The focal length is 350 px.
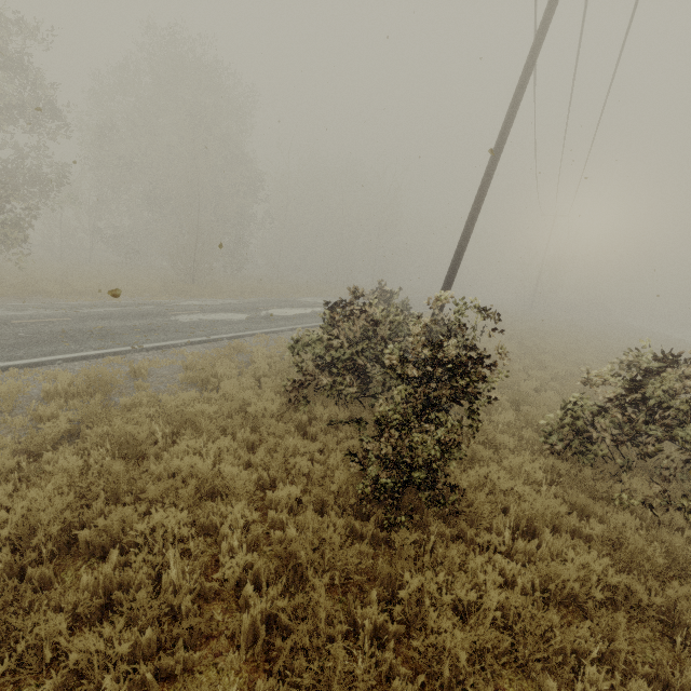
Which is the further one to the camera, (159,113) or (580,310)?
(580,310)

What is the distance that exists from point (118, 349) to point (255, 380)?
161 inches

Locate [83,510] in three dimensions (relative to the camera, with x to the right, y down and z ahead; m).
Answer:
(-3.19, 2.00, 4.21)

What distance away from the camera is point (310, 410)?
7688 millimetres

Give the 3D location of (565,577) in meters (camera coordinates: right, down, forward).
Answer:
(2.55, 2.69, 4.01)

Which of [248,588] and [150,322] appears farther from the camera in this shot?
[150,322]

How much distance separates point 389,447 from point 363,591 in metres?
1.65

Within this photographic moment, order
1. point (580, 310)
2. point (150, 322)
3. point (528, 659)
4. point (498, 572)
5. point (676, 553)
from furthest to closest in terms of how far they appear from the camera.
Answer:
point (580, 310) → point (150, 322) → point (676, 553) → point (498, 572) → point (528, 659)

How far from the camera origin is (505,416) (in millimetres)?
8406

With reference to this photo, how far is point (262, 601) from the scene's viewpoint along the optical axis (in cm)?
334

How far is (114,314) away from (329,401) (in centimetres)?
1019

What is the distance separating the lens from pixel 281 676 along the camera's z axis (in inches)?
122

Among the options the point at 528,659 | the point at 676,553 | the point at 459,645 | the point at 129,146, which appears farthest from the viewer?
the point at 129,146

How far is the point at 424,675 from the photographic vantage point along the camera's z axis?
10.1 feet

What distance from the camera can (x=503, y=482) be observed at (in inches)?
226

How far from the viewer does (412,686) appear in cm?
319

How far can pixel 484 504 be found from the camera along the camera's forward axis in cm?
517

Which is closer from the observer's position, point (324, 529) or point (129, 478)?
point (324, 529)

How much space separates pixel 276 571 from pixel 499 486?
12.2ft

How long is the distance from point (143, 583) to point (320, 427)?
3.97 metres

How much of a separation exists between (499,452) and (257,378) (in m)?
6.32
